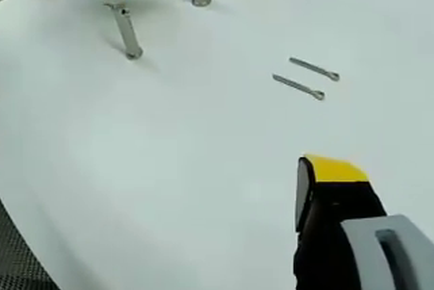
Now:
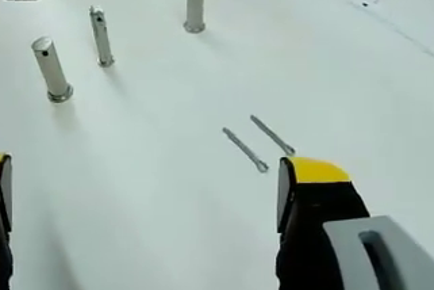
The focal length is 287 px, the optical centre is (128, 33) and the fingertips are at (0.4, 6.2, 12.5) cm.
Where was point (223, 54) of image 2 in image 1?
[238, 16]
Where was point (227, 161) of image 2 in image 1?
[287, 100]
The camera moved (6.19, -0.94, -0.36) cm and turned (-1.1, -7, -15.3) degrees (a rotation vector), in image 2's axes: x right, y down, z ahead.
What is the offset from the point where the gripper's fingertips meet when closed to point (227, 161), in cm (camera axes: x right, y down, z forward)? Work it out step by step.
Same point in image 1: (287, 100)
Lens distortion: too large to triangulate
Depth by eye ≈ 19.7 cm
Right of the camera ≈ 7.6 cm
Down from the camera ≈ 9.9 cm
From the fingertips = (right, down, depth) - fingertips = (7.6, 9.9, 19.7) - (0.4, 6.2, 12.5) = (7.2, 3.7, 7.2) cm
Would closing now pinch that exact spot? no
